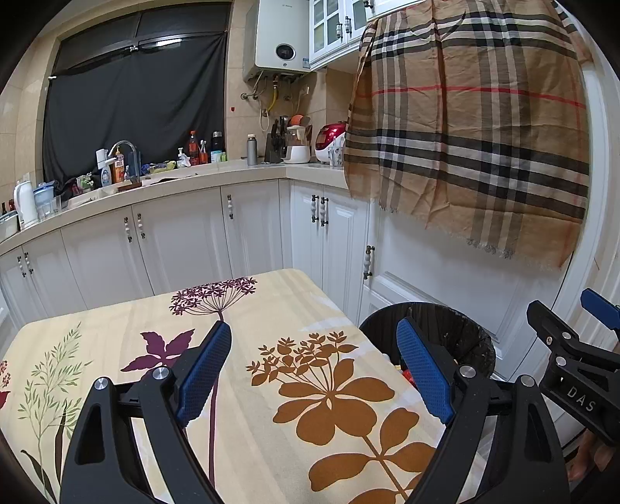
- Using depth, how far is point x=326, y=375 from point x=335, y=87?
- 157.5 centimeters
- Estimate the camera's range to point x=138, y=133.
- 108.9 centimeters
- From the camera's point of view, is point x=335, y=87 or point x=126, y=306 farther away?
- point x=335, y=87
- Ranking point x=279, y=57 and point x=326, y=375 by distance from the camera, which comes out farther?
- point x=279, y=57
